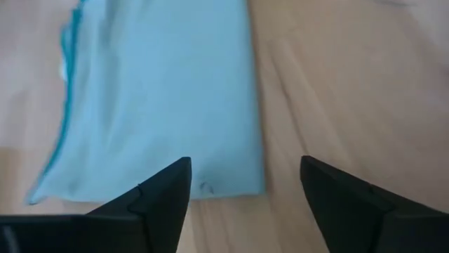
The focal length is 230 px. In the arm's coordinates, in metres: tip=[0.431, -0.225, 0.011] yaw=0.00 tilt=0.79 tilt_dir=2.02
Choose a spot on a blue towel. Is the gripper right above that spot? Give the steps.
Blue towel: at (161, 102)
Going straight down, the gripper lands at: (256, 172)
Error right in the picture ≈ -0.069 m
Error up in the picture ≈ 0.055 m
Picture right, in the arm's axes = (cos(yaw), sin(yaw)) = (cos(0.00), sin(0.00)) = (1.000, 0.000)
Picture up, in the arm's axes = (-sin(yaw), cos(yaw)) = (0.000, 1.000)
Move = error right × picture right + error up × picture up = -0.069 × (1.000, 0.000) + 0.055 × (0.000, 1.000) = (-0.069, 0.055) m
Goal = tip + move = (0.431, -0.225) + (-0.069, 0.055) = (0.362, -0.170) m
Length of the move = √((-0.069)² + 0.055²) = 0.088 m
Lined up (within 0.02 m)? 0.088 ≥ 0.02, so no
